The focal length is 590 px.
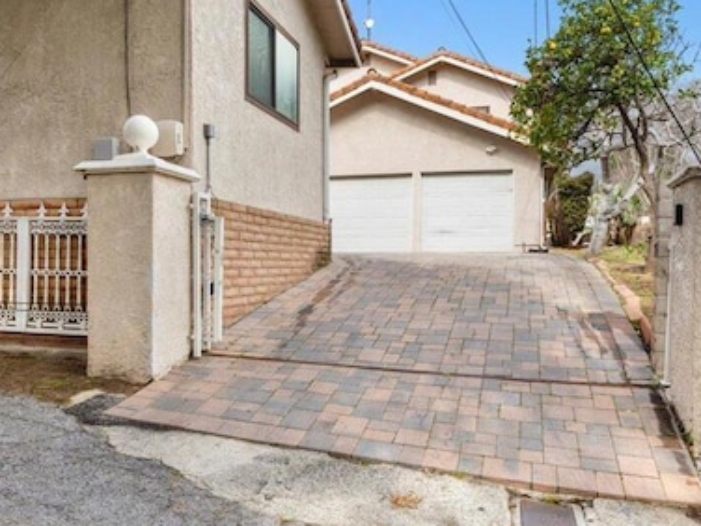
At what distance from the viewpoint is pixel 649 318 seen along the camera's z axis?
21.0 ft

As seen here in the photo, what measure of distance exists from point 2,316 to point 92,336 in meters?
1.87

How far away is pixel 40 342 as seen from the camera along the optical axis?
21.4 ft

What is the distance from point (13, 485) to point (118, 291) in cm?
221

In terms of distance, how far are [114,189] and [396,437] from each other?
11.1ft

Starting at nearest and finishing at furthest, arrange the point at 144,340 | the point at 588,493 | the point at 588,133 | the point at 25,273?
the point at 588,493, the point at 144,340, the point at 25,273, the point at 588,133

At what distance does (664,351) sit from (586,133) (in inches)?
350

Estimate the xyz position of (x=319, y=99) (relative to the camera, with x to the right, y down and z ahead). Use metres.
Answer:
(-0.59, -3.08, 11.13)

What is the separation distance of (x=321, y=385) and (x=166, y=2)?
14.4ft

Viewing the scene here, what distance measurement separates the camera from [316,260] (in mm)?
10163

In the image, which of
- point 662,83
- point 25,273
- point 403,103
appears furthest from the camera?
point 403,103

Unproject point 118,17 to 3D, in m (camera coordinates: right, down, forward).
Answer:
(-2.57, -2.71, 6.51)

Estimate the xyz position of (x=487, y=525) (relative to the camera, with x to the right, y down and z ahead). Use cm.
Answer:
(75, 144, 320)

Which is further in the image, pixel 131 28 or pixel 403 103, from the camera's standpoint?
pixel 403 103

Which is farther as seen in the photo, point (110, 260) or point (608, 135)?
point (608, 135)

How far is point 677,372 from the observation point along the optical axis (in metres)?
4.62

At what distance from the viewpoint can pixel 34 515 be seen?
3109 mm

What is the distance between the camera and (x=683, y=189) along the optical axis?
15.1 feet

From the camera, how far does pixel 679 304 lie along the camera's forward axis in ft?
15.1

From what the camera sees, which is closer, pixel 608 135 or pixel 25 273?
pixel 25 273

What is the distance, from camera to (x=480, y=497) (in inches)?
138

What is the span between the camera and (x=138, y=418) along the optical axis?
15.0ft

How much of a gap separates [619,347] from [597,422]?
1.74 meters
